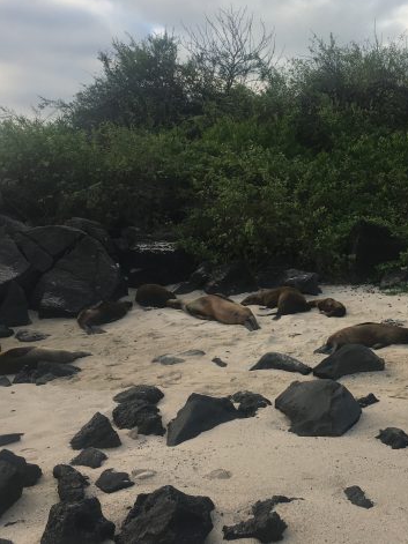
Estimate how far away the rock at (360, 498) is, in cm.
355.3
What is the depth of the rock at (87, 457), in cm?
417.2
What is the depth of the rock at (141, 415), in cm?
488.3
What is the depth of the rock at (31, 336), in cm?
797.3
